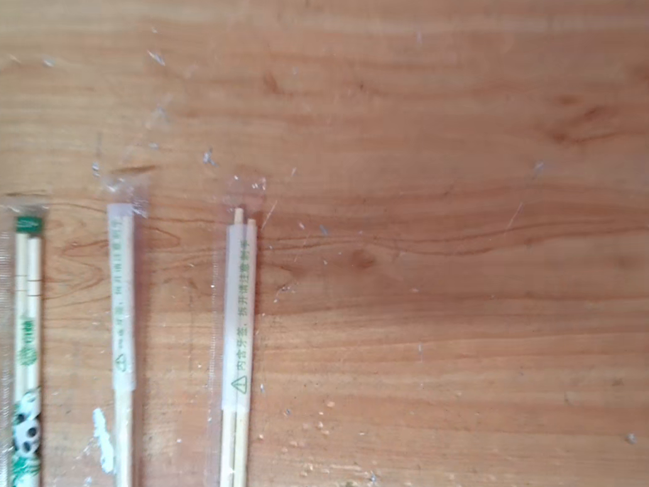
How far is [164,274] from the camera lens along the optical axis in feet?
0.581

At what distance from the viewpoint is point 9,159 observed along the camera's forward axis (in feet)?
0.551

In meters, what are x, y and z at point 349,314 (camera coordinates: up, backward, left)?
(-0.029, -0.192, -0.009)

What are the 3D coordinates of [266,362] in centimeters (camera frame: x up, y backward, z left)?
(-4.9, -18.3, 2.6)

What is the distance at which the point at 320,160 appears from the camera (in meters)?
0.197

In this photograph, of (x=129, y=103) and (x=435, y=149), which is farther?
(x=435, y=149)

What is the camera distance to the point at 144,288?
0.572 feet

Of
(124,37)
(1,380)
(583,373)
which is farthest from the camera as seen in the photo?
(583,373)

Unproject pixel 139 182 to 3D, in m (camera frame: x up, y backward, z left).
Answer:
(0.026, -0.179, 0.083)

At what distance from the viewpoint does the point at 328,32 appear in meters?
0.205

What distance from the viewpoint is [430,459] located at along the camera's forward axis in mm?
191

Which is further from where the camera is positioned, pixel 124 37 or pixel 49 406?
pixel 124 37

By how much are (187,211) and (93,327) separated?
0.212 ft

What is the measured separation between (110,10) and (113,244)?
0.343 feet

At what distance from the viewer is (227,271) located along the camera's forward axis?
7.13 inches

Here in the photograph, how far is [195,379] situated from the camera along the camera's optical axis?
175mm

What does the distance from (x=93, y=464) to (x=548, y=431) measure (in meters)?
0.195

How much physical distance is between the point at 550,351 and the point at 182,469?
0.536ft

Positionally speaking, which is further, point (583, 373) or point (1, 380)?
point (583, 373)

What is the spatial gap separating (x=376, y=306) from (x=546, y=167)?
0.300ft

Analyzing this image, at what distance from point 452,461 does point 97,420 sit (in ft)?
0.505

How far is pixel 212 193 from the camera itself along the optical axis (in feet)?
0.610

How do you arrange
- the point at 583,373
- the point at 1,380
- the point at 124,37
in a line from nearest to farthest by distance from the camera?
the point at 1,380
the point at 124,37
the point at 583,373
